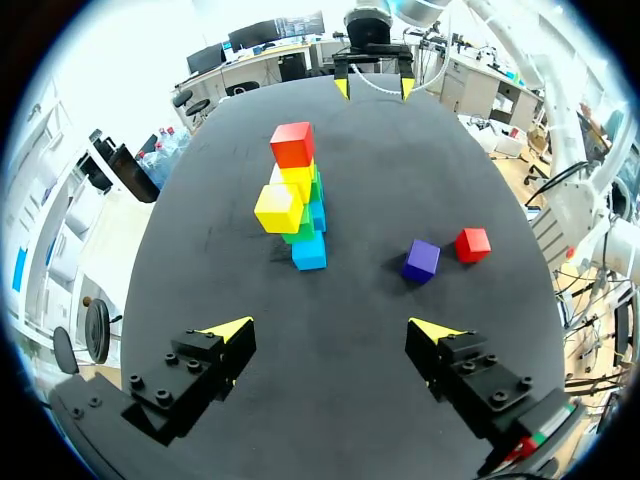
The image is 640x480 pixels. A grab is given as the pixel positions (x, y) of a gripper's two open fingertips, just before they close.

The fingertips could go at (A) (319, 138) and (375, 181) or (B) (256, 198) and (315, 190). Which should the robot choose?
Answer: B

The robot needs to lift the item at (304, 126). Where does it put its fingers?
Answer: [[255, 175], [329, 172]]

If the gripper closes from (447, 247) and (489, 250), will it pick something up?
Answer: Yes

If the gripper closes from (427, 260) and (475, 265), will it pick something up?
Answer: No

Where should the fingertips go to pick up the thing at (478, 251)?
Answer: [[462, 223], [478, 278]]

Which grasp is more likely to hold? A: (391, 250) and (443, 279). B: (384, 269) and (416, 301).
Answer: A

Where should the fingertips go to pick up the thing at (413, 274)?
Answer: [[395, 256], [439, 273]]

